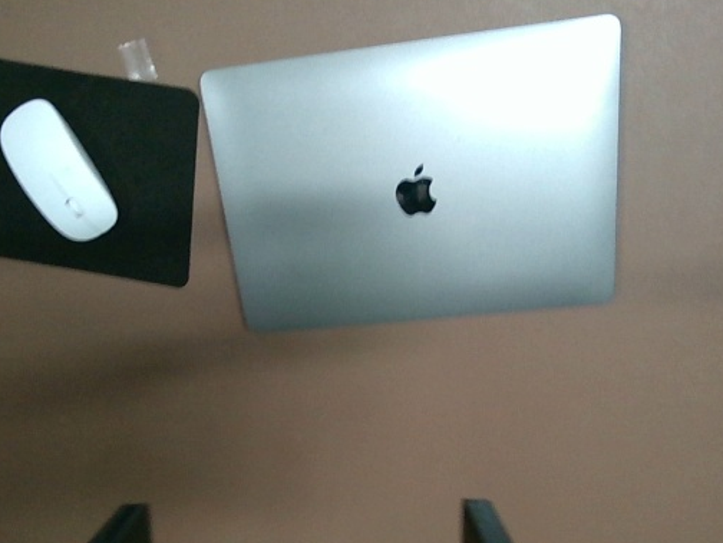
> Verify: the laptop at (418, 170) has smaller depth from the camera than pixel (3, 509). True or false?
true
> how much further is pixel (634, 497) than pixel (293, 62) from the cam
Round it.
about 9 centimetres
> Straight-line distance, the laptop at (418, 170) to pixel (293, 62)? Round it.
about 12 centimetres
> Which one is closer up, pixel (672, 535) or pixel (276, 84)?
pixel (276, 84)
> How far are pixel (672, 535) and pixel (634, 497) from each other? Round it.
about 6 centimetres
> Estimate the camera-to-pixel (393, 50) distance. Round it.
about 41 centimetres
